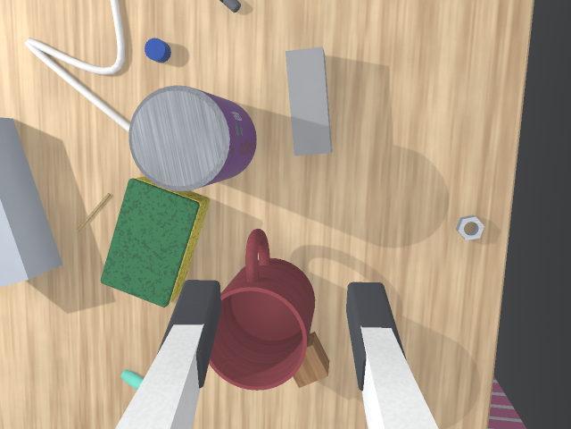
Question: Estimate, in the real 3D scene, the distance from the cap at column 157, row 50 to the block at column 309, row 101.
a. 301 millimetres b. 146 millimetres
Answer: b

Question: Roughly how far is the mug at column 263, row 321 from pixel column 104, row 333 in the actual scene?
a. 166 millimetres b. 116 millimetres
Answer: a

Question: Report the depth value at the sponge at column 153, row 241.
a. 424 millimetres b. 1934 millimetres c. 906 millimetres d. 4129 millimetres
Answer: a

Question: The nut at column 476, row 231 — depth?
a. 207 millimetres b. 418 millimetres
Answer: b

Question: The nut at column 476, row 231 from the sponge at column 153, row 241, distance?
a. 611 millimetres b. 284 millimetres c. 1317 millimetres
Answer: b

